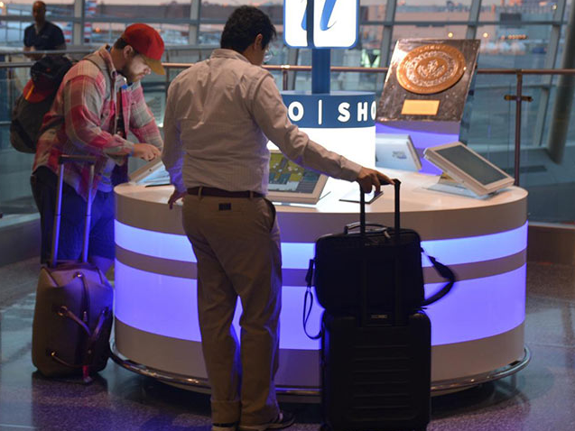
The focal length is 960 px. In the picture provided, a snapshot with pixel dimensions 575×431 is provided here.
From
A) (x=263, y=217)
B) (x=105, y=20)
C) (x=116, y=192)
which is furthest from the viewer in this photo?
(x=105, y=20)

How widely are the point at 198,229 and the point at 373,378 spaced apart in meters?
0.77

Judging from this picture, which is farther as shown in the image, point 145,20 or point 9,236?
point 145,20

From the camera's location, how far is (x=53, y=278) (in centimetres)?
395

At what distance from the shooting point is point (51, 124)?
4106mm

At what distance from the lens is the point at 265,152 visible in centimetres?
327

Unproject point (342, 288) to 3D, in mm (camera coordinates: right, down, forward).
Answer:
(182, 240, 3190)

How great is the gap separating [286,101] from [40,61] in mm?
1092

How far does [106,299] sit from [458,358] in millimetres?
1473

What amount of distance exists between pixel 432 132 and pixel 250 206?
2.69 metres

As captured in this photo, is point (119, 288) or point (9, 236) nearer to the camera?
point (119, 288)

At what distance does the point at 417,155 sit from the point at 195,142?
1.98 m

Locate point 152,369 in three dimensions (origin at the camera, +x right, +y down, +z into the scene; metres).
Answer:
(-0.53, 0.60, 3.80)

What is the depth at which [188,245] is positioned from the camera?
11.9ft

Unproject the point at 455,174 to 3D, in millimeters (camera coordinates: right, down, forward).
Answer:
(679, -166, 3887)

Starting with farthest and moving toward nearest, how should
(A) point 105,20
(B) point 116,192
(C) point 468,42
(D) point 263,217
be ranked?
(A) point 105,20
(C) point 468,42
(B) point 116,192
(D) point 263,217

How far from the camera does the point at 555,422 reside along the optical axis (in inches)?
140

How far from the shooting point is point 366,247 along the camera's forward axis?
315 centimetres

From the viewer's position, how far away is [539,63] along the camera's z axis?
14761 millimetres

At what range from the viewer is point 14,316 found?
507cm

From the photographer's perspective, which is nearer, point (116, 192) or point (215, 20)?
point (116, 192)

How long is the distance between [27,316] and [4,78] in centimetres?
216

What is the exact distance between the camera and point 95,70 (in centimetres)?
400
